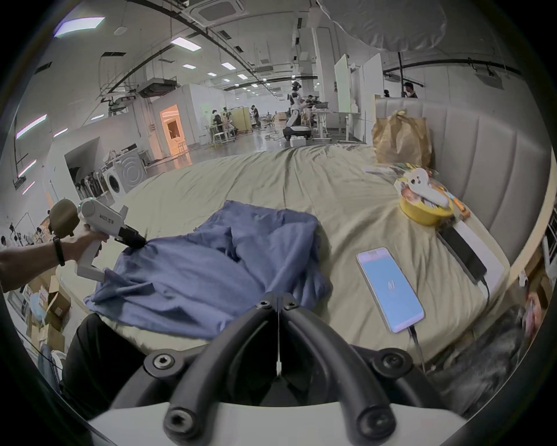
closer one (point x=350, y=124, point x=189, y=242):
point x=189, y=242
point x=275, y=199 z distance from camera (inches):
19.2
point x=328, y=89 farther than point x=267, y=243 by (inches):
152.5
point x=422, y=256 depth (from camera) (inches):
9.7
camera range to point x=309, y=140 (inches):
141.7
